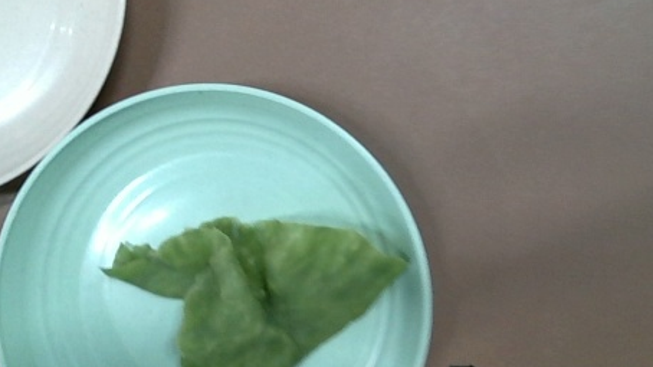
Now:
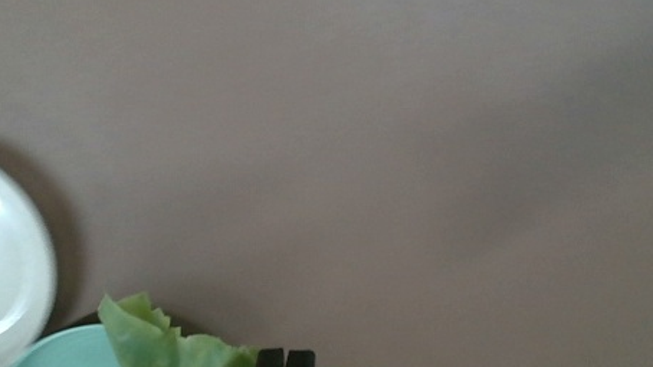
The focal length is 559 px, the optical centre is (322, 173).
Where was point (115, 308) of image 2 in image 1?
moved
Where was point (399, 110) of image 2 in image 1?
out of view
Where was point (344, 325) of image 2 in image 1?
[613, 120]
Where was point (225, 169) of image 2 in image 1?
out of view
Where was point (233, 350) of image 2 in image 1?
moved
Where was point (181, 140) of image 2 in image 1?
out of view
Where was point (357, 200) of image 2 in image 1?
out of view
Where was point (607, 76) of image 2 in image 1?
out of view
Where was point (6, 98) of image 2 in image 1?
out of view
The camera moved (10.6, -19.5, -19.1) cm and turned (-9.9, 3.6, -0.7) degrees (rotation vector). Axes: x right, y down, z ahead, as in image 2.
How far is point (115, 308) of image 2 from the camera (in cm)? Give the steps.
In image 1: it moved, so can't triangulate
Estimated depth: about 16.7 cm
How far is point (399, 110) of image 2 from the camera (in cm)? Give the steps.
In image 1: out of view, so can't triangulate
Estimated depth: about 42.7 cm
